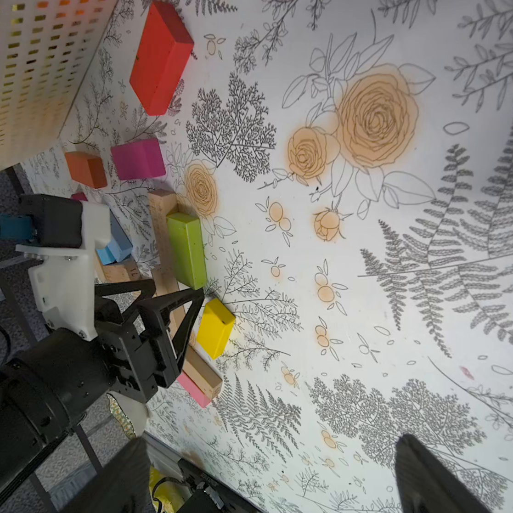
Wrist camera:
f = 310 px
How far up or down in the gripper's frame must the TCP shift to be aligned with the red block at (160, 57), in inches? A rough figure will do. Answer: 5 up
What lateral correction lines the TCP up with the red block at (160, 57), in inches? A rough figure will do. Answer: 3 left
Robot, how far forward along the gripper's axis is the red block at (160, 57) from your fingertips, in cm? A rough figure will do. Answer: 18
